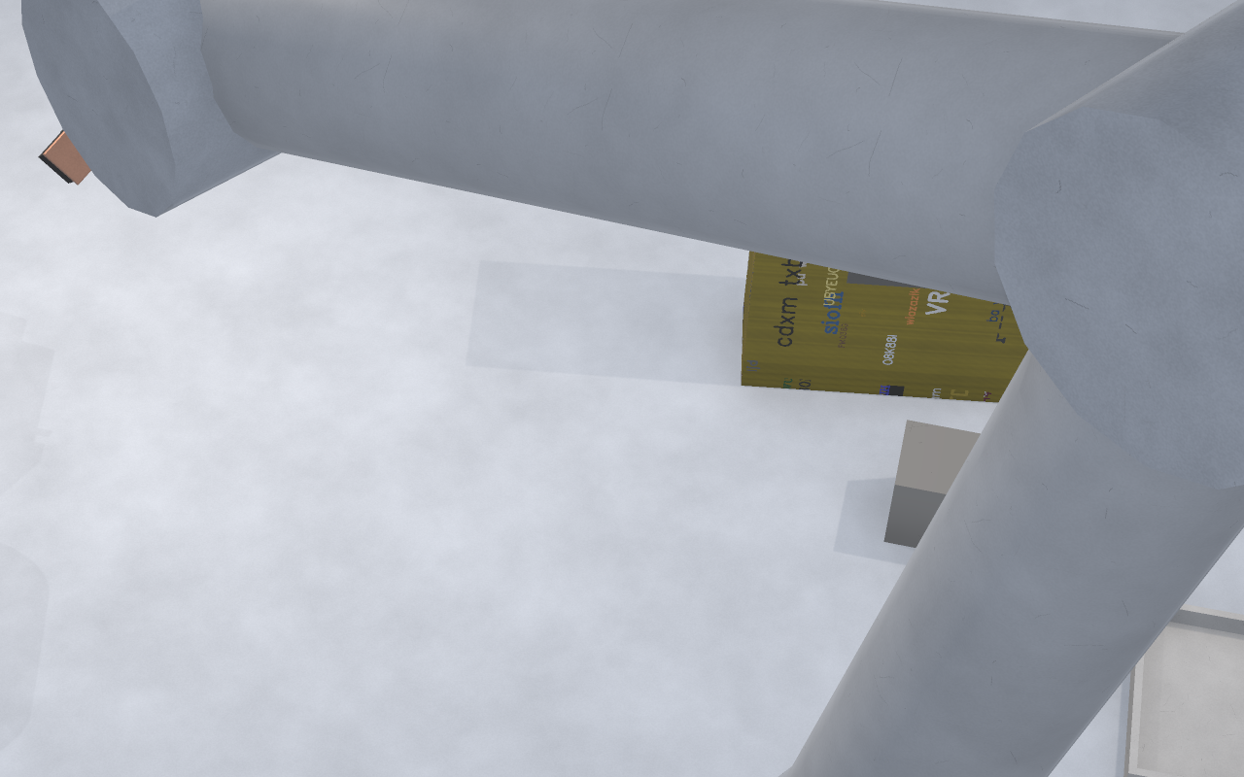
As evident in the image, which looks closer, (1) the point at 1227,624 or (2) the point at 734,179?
(2) the point at 734,179

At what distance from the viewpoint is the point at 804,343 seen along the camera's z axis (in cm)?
134.1

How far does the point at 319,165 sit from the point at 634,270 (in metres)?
0.21

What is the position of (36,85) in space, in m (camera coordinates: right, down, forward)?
(-0.376, -0.195, 1.527)

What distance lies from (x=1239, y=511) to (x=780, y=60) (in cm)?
18.4

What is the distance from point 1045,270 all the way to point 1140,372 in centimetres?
3.6

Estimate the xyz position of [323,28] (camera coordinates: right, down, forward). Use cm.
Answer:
(-10.5, -12.6, 83.3)

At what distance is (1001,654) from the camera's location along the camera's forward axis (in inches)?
29.58

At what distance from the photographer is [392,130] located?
81.5cm

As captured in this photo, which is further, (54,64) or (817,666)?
(817,666)

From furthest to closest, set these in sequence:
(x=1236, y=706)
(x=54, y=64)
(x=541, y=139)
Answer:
(x=1236, y=706), (x=54, y=64), (x=541, y=139)

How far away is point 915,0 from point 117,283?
581 millimetres

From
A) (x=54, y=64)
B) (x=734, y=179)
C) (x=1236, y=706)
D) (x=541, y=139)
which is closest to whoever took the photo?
(x=734, y=179)

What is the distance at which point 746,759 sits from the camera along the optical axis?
119.5 cm

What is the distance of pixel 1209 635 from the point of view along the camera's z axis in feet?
4.12

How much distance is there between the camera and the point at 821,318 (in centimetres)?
132.6

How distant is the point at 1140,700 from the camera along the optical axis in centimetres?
121.1

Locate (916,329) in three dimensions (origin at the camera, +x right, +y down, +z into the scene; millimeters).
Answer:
(165, -33, 1329)

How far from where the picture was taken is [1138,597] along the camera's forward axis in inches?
27.88

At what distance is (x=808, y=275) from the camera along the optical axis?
4.273 feet

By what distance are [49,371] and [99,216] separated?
0.430 ft

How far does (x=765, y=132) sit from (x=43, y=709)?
65.4 centimetres

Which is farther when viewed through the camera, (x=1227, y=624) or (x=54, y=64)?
(x=1227, y=624)
